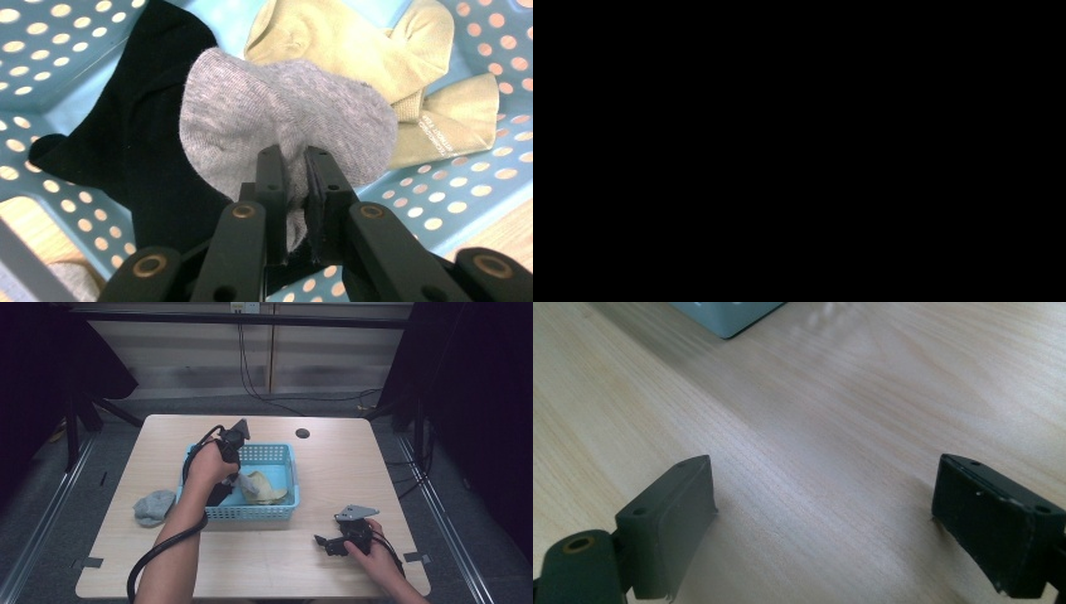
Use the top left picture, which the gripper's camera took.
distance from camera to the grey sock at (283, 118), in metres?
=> 0.101 metres from the camera.
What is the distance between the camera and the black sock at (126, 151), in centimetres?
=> Maybe 17.7 centimetres.
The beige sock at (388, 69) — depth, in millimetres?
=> Close to 174 millimetres.
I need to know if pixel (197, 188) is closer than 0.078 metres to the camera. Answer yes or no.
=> no
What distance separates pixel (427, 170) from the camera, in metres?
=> Somewhere near 0.182 metres.
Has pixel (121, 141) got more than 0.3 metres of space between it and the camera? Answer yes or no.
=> no
